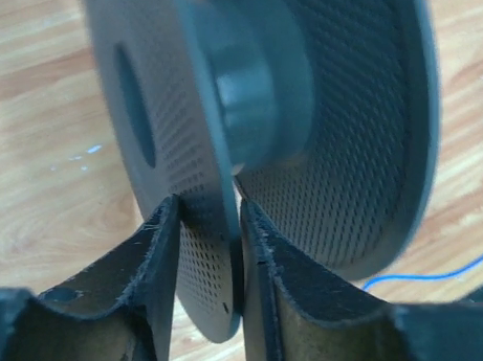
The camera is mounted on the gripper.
So how far away from us is the spool at pixel (306, 58) in this picture in centimetres? Round it.
Roughly 15 cm.

left or right for the spool at pixel (306, 58)
Right, that's it.

